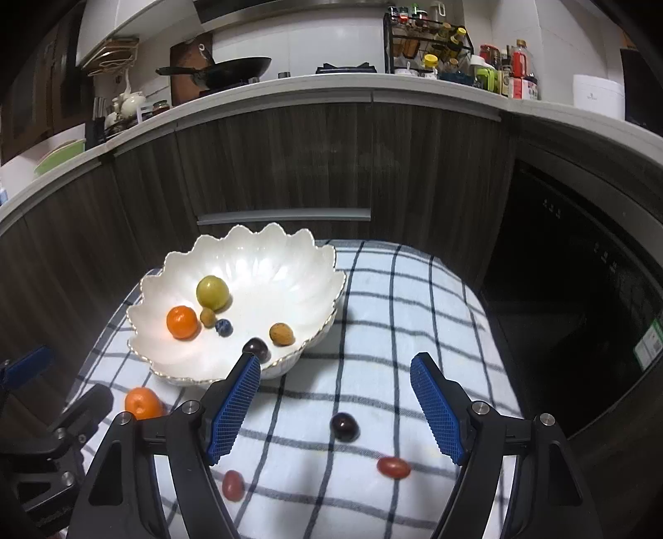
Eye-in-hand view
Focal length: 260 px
Looking at this photo, what's the depth of the point at 415,337? Round it. Spell it out.
Twenty-nine centimetres
How long would a straight line from the point at 415,337 to the point at 412,242 be? Round it. Spell it out.
Fifty-three centimetres
is the point at 513,275 further away than 90 centimetres from cam
Answer yes or no.
No
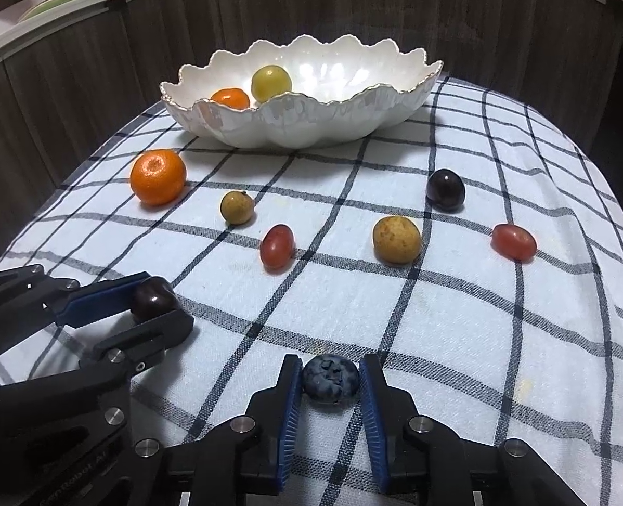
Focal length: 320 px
Looking at this photo, what's the depth of the point at 245,97? Round it. Spell it out.
Thirty centimetres
How long would a straight line from the point at 245,97 to the point at 175,398 be? Round it. Spell it out.
Twenty-nine centimetres
is the point at 175,398 further away than 17 centimetres from cam
Answer yes or no.
No
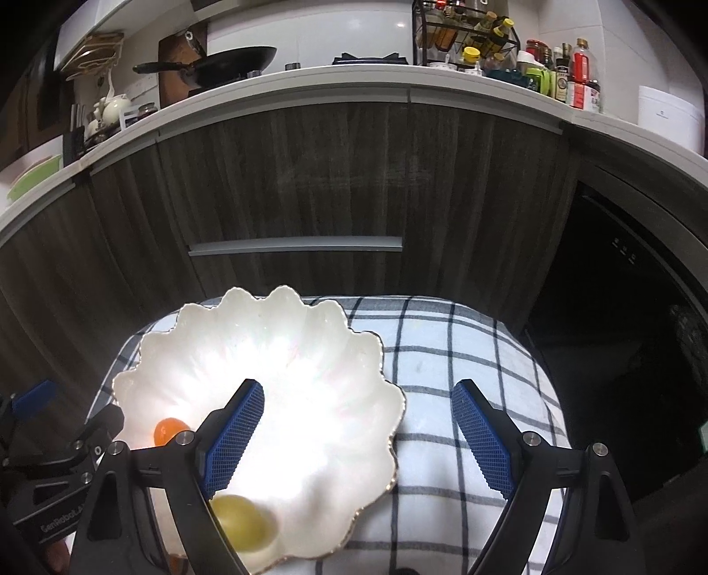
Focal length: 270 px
Looking at this photo, what's the depth of the point at 521,281? Round it. Spell it out.
Sixty-six centimetres
How long would a straight line from the point at 521,281 to the point at 226,130 be? Round it. Spell it out.
Eighty-two centimetres
is the point at 262,448 further away than 9 centimetres from cam
Answer yes or no.
Yes
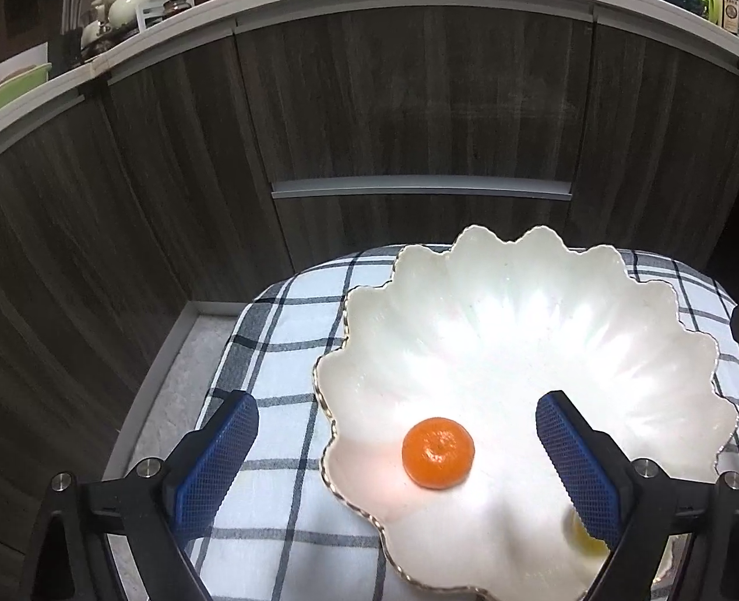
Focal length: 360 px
Looking at this photo, what's the depth of the point at 447,147? Round it. Spell it out.
Fifty-six centimetres
How long would a straight line from the point at 396,128 to the point at 609,177 be? Round it. Spell it out.
Forty-one centimetres
is the point at 267,378 further away than 20 centimetres from cam
Answer yes or no.
Yes
